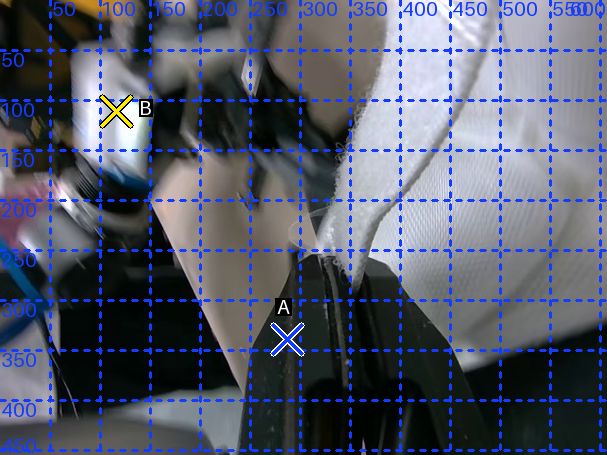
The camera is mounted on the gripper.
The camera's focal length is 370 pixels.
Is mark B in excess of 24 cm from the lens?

no

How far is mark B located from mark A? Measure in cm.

approximately 16.1 cm

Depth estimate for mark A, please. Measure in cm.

approximately 6.1 cm

